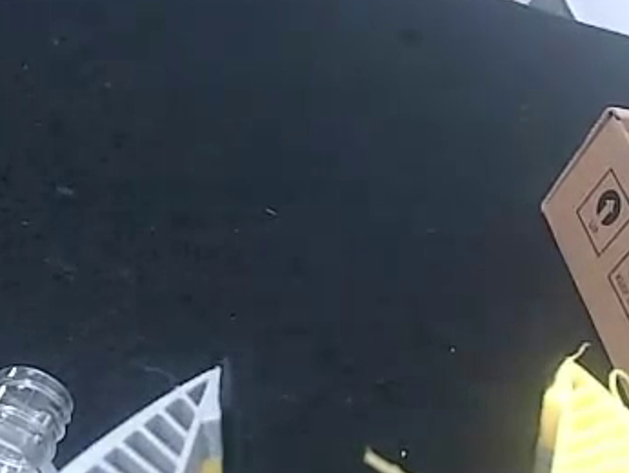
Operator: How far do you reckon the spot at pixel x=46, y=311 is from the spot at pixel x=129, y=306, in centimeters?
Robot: 2.6 cm
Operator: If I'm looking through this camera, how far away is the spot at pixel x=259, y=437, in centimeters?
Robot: 25.2 cm
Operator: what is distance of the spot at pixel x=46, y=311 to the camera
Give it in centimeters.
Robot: 25.7 cm
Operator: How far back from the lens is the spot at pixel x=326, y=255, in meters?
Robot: 0.315 m
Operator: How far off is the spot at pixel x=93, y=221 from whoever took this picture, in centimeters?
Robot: 28.9 cm
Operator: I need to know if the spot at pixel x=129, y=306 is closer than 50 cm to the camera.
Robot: yes
